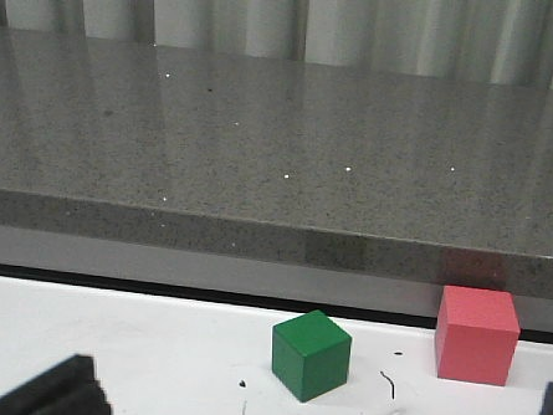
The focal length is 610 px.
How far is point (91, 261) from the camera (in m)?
0.61
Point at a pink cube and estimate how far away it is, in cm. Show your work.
Location: (479, 323)
Endpoints: (471, 380), (483, 290)
Apparent span = √((483 − 471)² + (380 − 290)²) = 91 px
Physical span ≈ 8.1 cm
Distance = focal length × physical span ÷ apparent span = 610 × 8.1 ÷ 91 = 54.3 cm
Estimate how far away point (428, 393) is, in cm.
52.2
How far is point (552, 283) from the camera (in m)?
0.56
